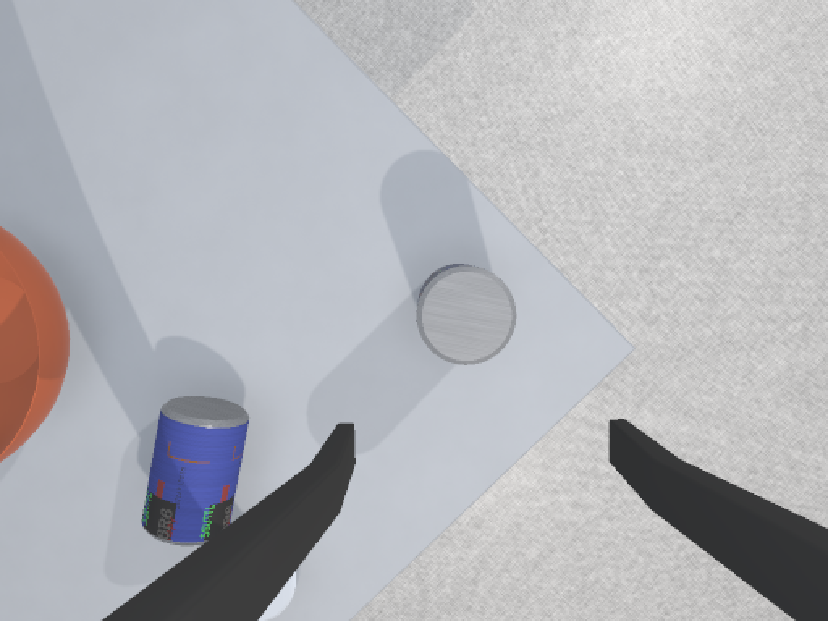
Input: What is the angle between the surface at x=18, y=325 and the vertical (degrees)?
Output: 90
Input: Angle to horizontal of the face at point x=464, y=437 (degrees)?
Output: 0
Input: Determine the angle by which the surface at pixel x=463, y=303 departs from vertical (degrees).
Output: 90
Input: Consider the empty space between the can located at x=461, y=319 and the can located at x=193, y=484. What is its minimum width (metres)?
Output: 0.17
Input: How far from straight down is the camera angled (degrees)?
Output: 5
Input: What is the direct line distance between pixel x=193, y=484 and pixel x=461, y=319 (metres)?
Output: 0.26
